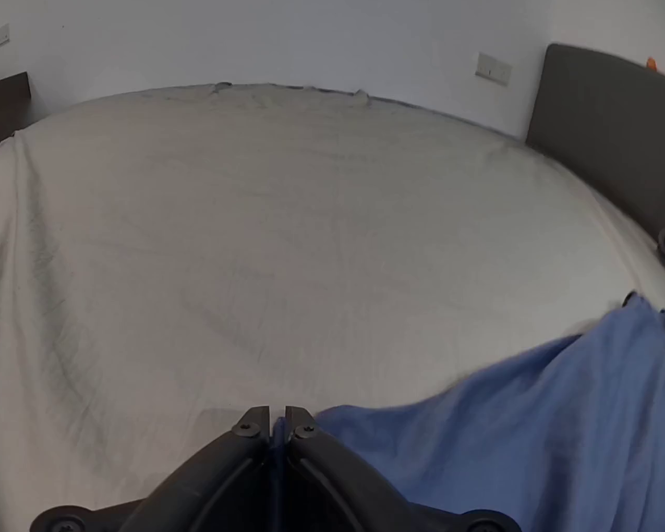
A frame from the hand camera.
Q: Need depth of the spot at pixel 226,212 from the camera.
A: 233mm
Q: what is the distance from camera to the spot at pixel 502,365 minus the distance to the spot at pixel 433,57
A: -780mm
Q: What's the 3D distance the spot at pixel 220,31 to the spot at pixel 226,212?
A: 1008mm
